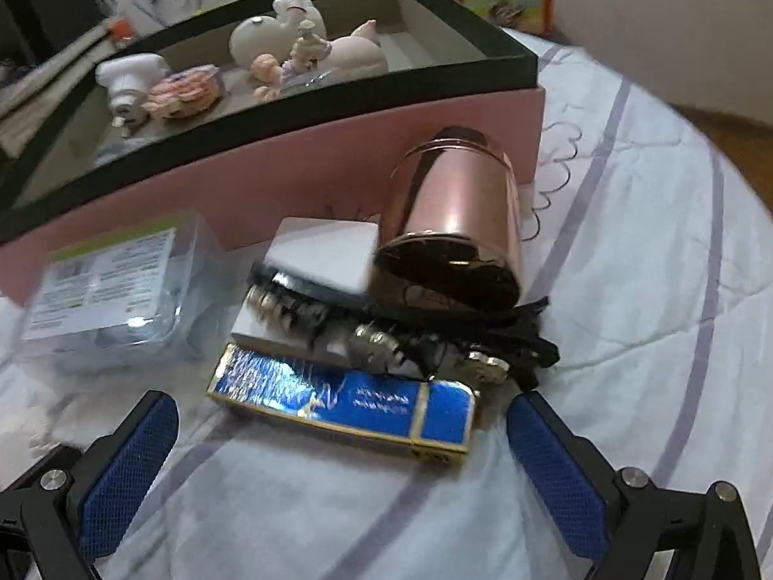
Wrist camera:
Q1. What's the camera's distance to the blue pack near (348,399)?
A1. About 10 centimetres.

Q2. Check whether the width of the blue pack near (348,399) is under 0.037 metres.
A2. Yes.

